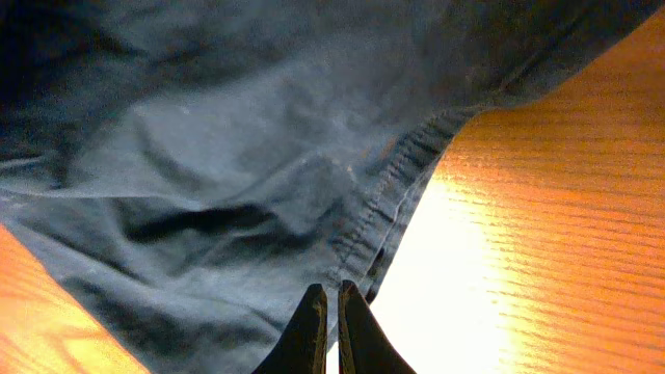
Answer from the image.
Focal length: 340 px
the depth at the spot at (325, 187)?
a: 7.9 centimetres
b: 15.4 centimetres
b
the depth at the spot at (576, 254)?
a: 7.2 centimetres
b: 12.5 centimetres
b
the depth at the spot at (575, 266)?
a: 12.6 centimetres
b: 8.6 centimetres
a
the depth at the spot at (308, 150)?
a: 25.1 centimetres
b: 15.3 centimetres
b
